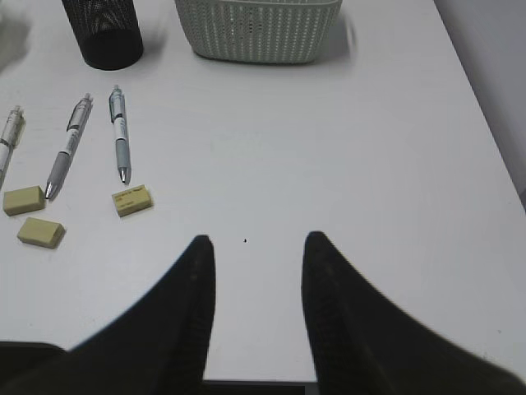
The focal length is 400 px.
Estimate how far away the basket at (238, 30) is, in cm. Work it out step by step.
True span ≈ 17.1 cm
Edge pixels: (184, 31), (327, 31)
Span in the image = 327 - 184 = 143 px
Distance = focal length * true span / span in the image = 400 * 17.1 / 143 = 47.8 cm
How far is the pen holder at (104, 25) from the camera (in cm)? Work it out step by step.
True span ≈ 7.1 cm
Edge pixels: (77, 38), (137, 23)
Span in the image = sqrt((137 - 77)^2 + (38 - 23)^2) = 62 px
Distance = focal length * true span / span in the image = 400 * 7.1 / 62 = 45.8 cm
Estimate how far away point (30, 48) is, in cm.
50.9
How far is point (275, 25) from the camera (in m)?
0.47
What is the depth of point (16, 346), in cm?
30.9
